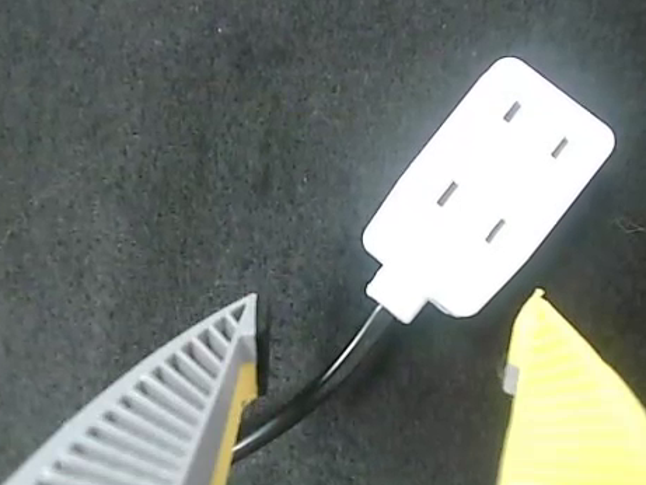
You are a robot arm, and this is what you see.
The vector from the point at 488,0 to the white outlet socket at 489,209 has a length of 5.3cm.
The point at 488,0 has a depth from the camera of 14.8cm.
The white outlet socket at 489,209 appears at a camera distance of 13.0cm.
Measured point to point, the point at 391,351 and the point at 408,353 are 0.4cm apart.
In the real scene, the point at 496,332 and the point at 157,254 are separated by 8.1cm, point to point.
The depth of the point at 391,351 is 15.0cm.
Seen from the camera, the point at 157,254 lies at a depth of 15.2cm.
